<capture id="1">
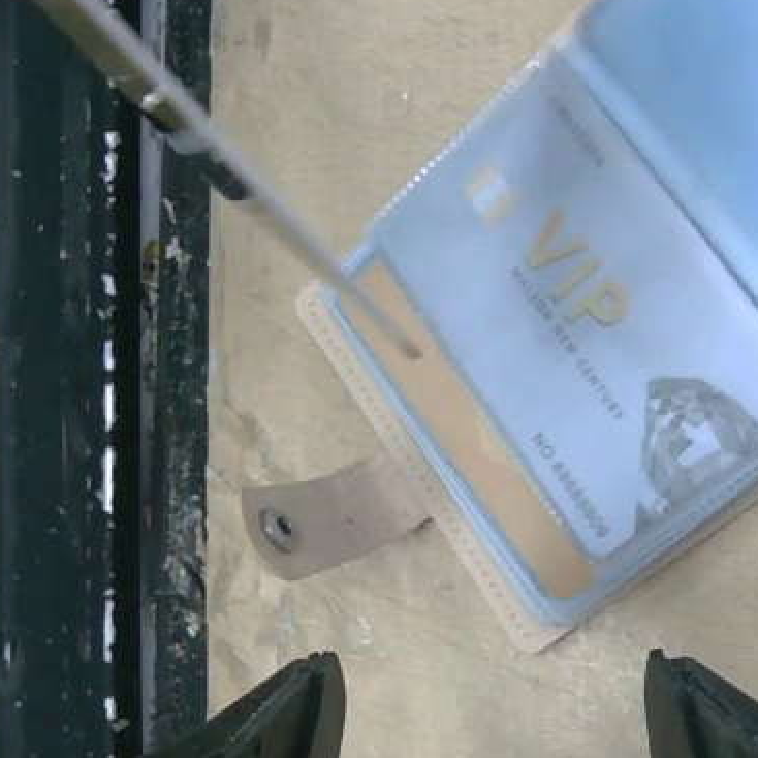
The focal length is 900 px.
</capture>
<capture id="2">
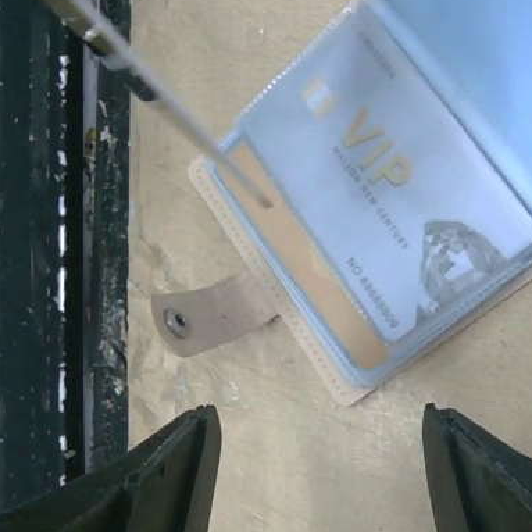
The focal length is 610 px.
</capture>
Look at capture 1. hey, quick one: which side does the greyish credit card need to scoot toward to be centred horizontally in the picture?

left

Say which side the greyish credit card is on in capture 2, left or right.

right

